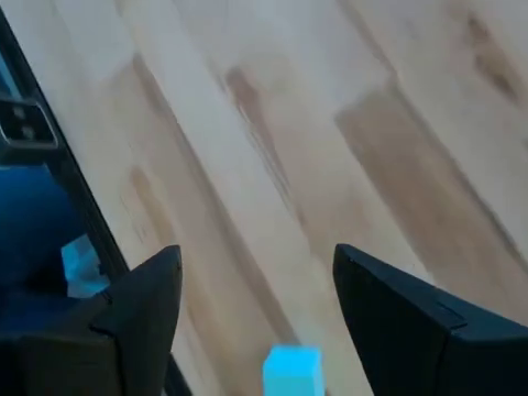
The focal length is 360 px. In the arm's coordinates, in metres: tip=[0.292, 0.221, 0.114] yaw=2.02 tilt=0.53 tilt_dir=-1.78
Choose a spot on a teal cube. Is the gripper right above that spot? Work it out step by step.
Teal cube: pixel (293, 377)
Going straight down, the gripper lands at: (329, 221)
Gap right in the picture: about -0.014 m
Gap up in the picture: about -0.087 m
Picture right, in the arm's axes = (cos(yaw), sin(yaw)) = (cos(2.02), sin(2.02)) = (-0.434, 0.901)
Picture up, in the arm's axes = (-sin(yaw), cos(yaw)) = (-0.901, -0.434)
Move = gap right * picture right + gap up * picture up = -0.014 * (-0.434, 0.901) + (-0.087) * (-0.901, -0.434) = (0.084, 0.025) m
Target = tip + move = (0.292, 0.221) + (0.084, 0.025) = (0.376, 0.246) m
Length of the move = sqrt(0.084^2 + 0.025^2) = 0.088 m
Lined up (within 0.02 m)? 0.088 >= 0.02, so no
